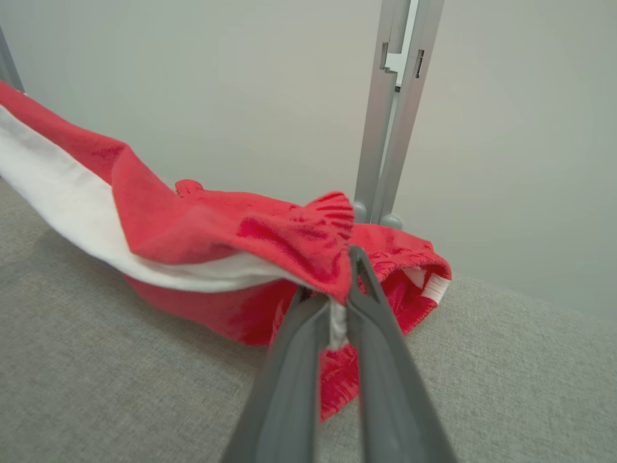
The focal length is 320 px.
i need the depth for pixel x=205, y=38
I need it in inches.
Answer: The depth is 21.4 in.
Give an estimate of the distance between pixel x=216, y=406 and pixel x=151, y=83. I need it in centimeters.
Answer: About 66.9 cm apart.
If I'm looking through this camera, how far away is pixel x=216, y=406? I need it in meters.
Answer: It's 0.165 m away.
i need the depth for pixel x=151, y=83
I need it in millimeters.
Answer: Roughly 643 mm from the viewpoint.
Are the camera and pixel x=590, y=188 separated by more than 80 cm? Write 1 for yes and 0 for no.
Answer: 0
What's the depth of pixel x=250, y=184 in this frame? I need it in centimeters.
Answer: 66.9 cm or so.
